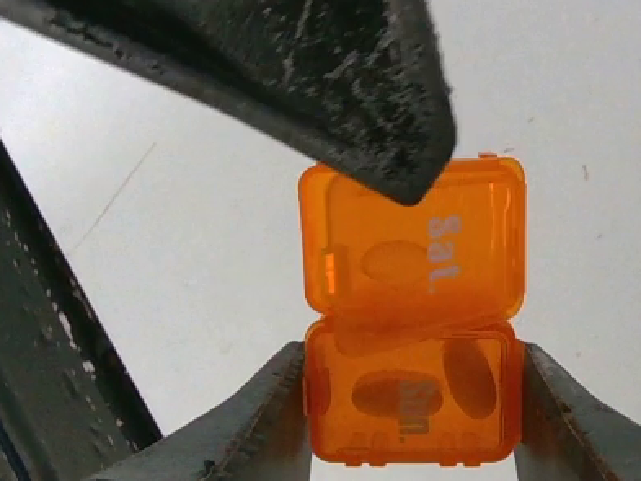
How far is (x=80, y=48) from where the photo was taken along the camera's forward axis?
0.080m

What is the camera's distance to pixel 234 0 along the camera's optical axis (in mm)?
84

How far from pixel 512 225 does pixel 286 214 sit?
9.40 inches

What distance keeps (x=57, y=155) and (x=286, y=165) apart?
0.126 metres

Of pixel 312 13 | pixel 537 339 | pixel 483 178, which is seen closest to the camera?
pixel 312 13

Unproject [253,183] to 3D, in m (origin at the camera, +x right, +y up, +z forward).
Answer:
(-0.032, 0.028, 0.361)

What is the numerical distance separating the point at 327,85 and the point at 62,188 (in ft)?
1.087

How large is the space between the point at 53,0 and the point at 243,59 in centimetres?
2.1

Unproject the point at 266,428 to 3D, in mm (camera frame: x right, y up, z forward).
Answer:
(-7, -26, 97)

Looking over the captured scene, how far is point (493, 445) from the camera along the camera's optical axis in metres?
0.125

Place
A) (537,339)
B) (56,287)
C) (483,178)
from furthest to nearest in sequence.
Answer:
(56,287)
(537,339)
(483,178)

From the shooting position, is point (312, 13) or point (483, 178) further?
point (483, 178)

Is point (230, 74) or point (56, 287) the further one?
point (56, 287)

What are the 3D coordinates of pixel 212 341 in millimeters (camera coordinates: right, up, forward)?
(-52, -50, 356)

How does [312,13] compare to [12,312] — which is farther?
[12,312]

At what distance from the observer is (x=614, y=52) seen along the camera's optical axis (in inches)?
12.61

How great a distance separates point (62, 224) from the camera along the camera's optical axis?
15.25 inches

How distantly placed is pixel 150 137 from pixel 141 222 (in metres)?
0.044

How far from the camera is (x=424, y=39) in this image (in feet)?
0.280

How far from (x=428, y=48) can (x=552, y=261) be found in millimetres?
250

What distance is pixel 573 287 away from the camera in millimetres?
311

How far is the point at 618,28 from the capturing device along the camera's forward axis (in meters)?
0.321

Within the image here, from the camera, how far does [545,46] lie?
1.083 ft
